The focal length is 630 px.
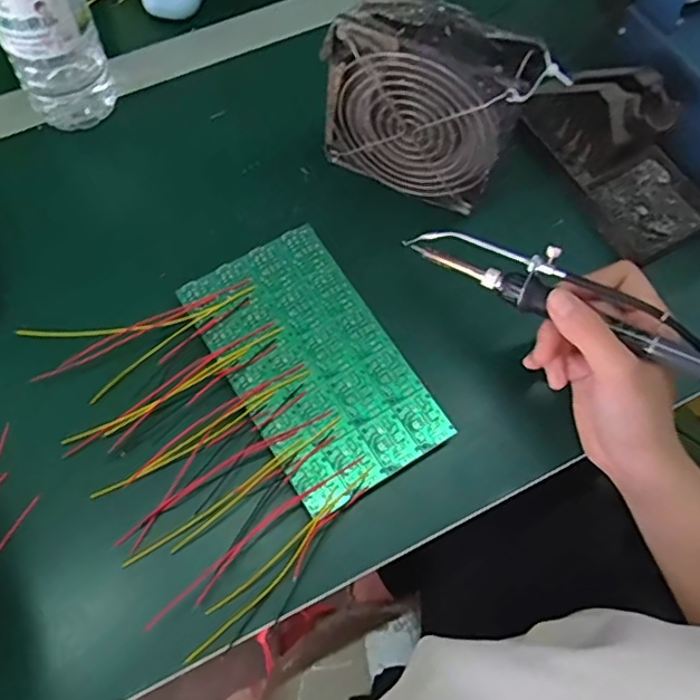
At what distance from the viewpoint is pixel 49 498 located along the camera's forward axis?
36.7 cm

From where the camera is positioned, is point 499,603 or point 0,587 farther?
point 499,603

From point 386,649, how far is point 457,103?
0.492 meters

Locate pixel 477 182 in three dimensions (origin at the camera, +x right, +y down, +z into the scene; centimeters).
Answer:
(8.5, -11.3, 43.5)

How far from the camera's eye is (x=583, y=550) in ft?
1.806

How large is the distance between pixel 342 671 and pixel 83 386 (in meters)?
0.381

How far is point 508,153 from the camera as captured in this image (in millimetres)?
502

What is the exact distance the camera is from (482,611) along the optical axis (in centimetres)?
58.7

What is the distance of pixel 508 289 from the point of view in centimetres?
37.8

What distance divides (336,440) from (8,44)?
0.333 meters

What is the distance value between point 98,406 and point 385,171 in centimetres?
25.7

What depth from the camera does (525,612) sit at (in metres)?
0.576

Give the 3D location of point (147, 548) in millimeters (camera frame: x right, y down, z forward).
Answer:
(-119, 117, 360)

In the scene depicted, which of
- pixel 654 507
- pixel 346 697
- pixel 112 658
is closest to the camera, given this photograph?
pixel 112 658

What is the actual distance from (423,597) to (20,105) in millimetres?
547

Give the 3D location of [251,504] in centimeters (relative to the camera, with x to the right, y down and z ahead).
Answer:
(-5.9, 9.1, 36.7)

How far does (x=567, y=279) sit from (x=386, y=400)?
126 mm

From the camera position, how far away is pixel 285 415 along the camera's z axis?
1.263 ft

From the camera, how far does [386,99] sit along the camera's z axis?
40.3 cm

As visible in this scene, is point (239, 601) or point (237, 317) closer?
point (239, 601)

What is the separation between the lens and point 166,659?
0.339 m

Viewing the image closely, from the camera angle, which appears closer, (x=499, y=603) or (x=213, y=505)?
(x=213, y=505)

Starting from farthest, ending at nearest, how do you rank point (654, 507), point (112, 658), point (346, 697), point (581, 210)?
point (346, 697) → point (581, 210) → point (654, 507) → point (112, 658)
